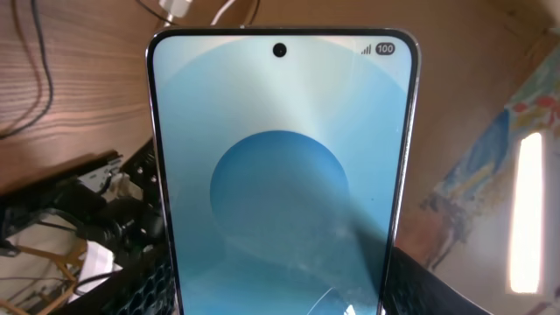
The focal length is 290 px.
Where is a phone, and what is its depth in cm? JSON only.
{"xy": [283, 101], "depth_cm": 7.5}
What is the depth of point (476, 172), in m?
2.121
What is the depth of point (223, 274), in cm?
9.1
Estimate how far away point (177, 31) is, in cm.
7.1
